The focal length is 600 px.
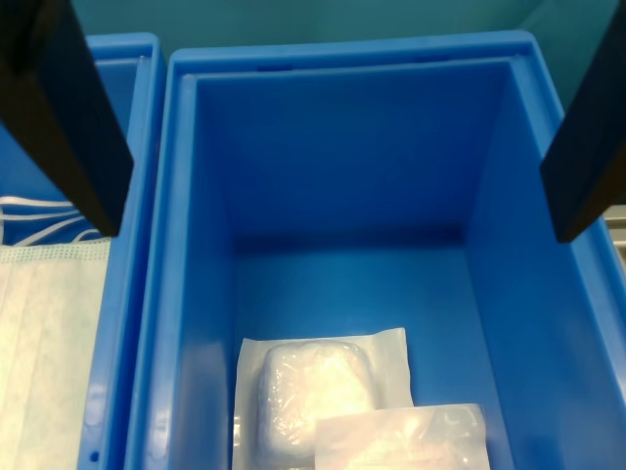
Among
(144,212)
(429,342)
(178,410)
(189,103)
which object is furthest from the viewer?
(429,342)

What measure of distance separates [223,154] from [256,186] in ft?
0.092

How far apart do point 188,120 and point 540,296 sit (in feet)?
0.488

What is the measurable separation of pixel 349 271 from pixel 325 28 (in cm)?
13.5

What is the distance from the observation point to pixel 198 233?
0.737 ft

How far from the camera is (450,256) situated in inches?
12.77

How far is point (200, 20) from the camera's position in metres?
0.328

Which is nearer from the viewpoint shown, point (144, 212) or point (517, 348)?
point (144, 212)

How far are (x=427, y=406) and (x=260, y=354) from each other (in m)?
0.082

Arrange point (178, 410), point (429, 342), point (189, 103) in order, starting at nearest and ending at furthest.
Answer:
point (178, 410) → point (189, 103) → point (429, 342)

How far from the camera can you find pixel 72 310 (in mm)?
295

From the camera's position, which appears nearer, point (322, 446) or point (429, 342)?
point (322, 446)

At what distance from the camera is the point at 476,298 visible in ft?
1.008

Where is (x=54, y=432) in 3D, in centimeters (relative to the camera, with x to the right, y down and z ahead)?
(-11.3, 8.6, 26.3)

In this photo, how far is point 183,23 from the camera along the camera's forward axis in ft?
1.082

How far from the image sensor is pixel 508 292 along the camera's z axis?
264mm

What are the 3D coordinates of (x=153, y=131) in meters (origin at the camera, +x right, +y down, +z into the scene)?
(-0.060, -0.038, 0.224)

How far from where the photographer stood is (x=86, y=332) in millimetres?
288

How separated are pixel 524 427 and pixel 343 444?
0.077 metres

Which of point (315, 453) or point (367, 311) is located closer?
point (315, 453)

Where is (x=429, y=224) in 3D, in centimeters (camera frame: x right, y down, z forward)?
(6.1, -0.5, 32.3)

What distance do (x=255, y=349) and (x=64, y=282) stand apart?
101 millimetres

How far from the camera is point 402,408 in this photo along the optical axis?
272 millimetres
